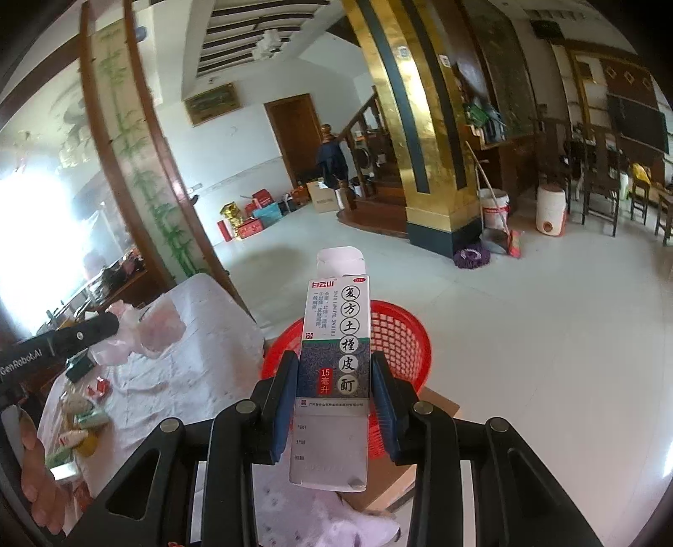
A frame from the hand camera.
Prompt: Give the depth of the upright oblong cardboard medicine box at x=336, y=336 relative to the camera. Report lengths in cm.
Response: 11.5 cm

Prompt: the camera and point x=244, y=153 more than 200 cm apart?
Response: yes

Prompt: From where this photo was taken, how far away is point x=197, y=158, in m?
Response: 3.544 m

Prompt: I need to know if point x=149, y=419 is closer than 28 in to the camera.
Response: yes

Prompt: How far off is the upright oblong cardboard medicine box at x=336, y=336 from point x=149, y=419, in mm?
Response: 429 mm

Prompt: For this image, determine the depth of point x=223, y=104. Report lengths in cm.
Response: 333.4 cm

